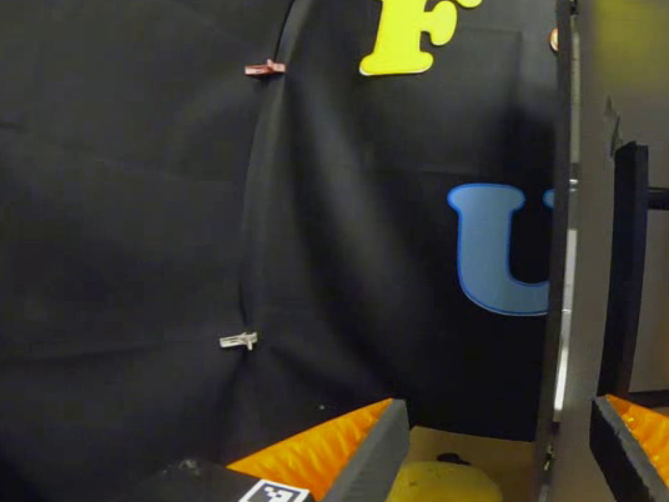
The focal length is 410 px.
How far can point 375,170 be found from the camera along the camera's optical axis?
2.972 feet

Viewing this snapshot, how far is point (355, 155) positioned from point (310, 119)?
16.1cm

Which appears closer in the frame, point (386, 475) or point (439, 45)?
point (386, 475)

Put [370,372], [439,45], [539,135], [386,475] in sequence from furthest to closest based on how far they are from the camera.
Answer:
[370,372]
[439,45]
[539,135]
[386,475]

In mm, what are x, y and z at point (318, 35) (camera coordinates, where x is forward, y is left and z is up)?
(940, 96, 632)

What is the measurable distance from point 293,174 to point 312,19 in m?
0.496

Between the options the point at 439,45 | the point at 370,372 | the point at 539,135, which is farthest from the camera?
the point at 370,372

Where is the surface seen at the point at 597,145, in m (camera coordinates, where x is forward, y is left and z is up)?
(0.257, -0.205, 0.097)

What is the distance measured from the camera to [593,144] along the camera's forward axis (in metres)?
0.265

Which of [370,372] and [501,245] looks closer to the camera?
[501,245]

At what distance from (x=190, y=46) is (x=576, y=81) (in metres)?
0.794

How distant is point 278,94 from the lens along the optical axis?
0.959 meters

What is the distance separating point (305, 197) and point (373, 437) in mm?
871

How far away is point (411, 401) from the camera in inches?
36.69

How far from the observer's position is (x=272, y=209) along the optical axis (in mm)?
975

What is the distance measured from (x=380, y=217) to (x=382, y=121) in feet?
0.838

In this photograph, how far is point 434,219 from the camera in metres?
0.859

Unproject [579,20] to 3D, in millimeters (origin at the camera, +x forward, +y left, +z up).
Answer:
(283, -223, 270)

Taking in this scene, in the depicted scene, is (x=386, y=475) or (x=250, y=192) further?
(x=250, y=192)

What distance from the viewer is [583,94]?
286mm

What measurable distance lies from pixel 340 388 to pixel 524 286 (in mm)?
553

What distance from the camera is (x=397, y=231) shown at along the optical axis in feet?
2.941

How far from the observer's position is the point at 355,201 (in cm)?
92.9
